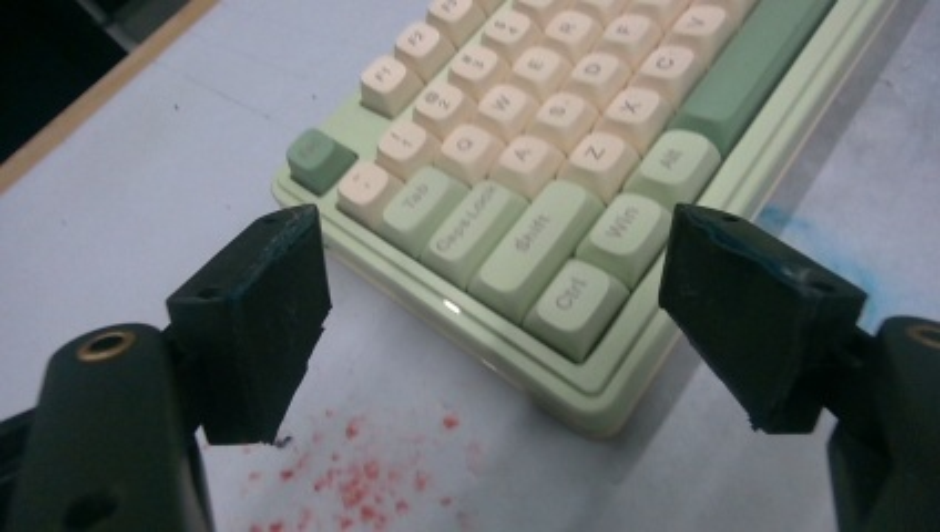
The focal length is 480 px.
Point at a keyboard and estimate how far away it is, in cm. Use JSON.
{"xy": [546, 116], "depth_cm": 14.6}
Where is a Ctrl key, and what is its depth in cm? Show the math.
Pixel: (581, 298)
Edges: (550, 345), (602, 271)
Size in the image = √((602 - 550)² + (345 - 271)²) = 90 px
True size ≈ 2.2 cm
Distance = focal length · true size / size in the image = 480 · 2.2 / 90 = 11.7 cm
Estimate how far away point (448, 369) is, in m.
0.149
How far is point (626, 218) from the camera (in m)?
0.122
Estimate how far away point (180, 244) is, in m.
0.221
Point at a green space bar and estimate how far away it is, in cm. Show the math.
Pixel: (717, 114)
Edges: (728, 47), (777, 81)
Size in the image = √((777 - 728)² + (81 - 47)²) = 60 px
True size ≈ 1.7 cm
Distance = focal length · true size / size in the image = 480 · 1.7 / 60 = 13.6 cm
